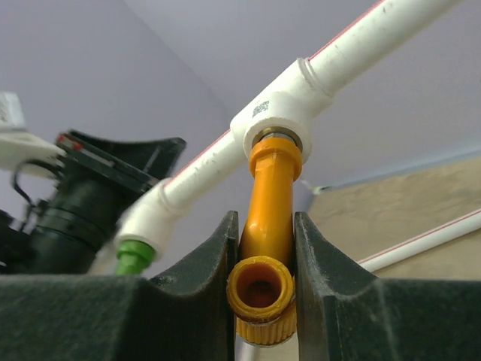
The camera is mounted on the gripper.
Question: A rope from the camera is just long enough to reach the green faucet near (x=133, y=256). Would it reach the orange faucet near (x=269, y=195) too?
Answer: yes

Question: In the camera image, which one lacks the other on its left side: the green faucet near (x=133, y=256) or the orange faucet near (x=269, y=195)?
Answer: the green faucet

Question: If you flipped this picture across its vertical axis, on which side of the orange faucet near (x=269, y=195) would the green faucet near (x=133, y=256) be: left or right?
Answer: right

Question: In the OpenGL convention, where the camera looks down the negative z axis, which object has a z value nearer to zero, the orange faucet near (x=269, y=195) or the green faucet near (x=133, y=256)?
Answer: the orange faucet

